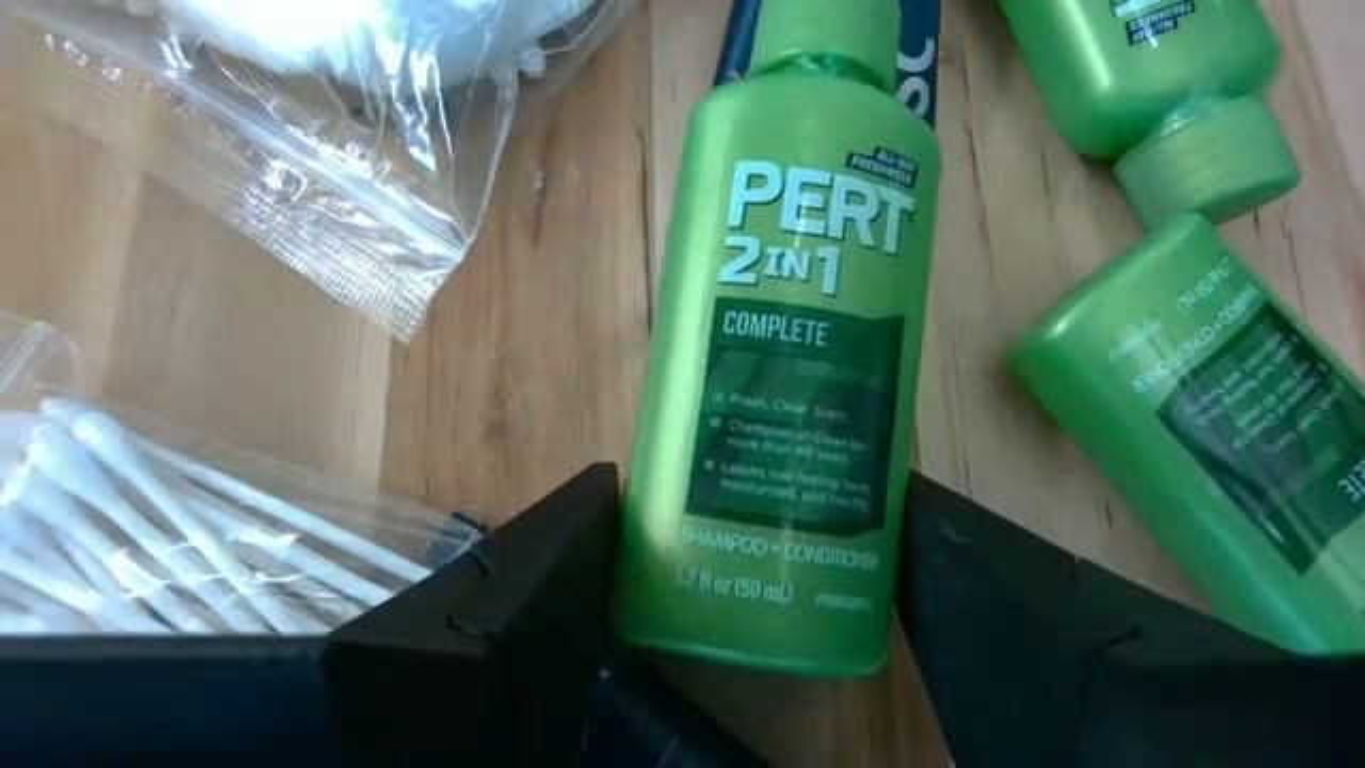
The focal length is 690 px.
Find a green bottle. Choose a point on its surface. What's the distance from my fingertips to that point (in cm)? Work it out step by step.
Where the fingertips would meet: at (751, 511), depth: about 11.0 cm
Green bottle: at (790, 340), depth: about 8.5 cm
Forward = object depth - fingertip depth = 8.5 - 11.0 = -2.5 cm
Right of the fingertips: about 0.3 cm
Down from the fingertips: about -2.5 cm
Distance = sqrt(forward^2 + right^2 + down^2) = sqrt((-2.5)^2 + 0.3^2 + (-2.5)^2) = 3.5 cm
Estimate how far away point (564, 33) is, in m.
0.12
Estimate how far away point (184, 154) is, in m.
0.11
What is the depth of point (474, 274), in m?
0.11
